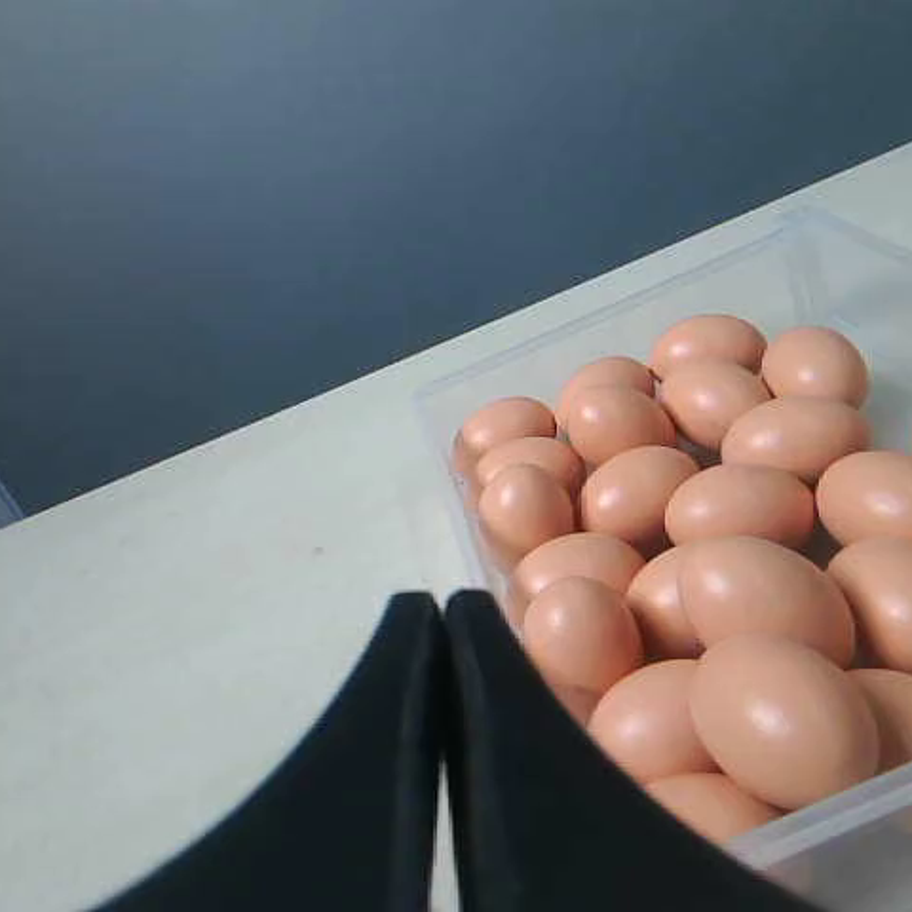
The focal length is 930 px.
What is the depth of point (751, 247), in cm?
50.1
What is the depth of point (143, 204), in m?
0.884
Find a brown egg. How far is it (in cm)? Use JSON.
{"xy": [781, 717], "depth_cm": 25.3}
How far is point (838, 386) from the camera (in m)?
0.415
